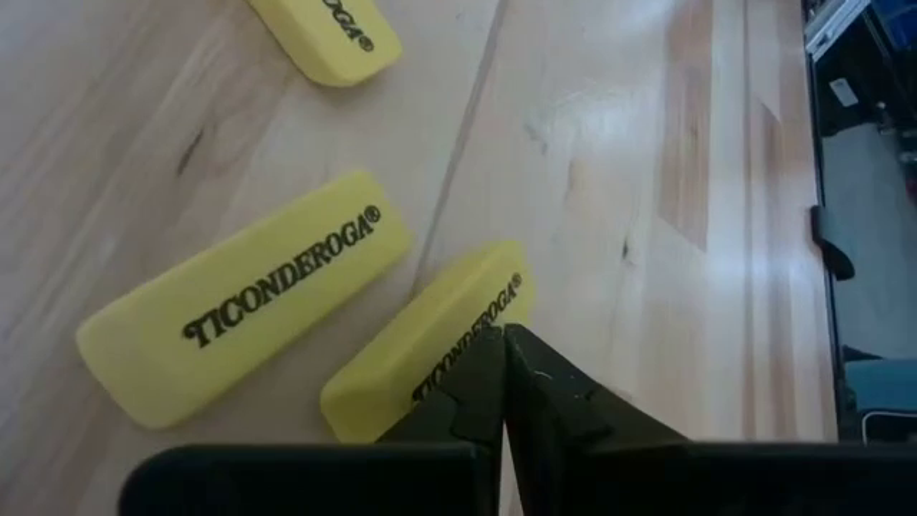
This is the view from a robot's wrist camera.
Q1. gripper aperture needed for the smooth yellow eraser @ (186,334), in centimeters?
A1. around 2.0 cm

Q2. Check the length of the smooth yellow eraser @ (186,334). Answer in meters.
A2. around 0.058 m

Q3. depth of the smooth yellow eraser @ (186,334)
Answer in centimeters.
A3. around 7.3 cm

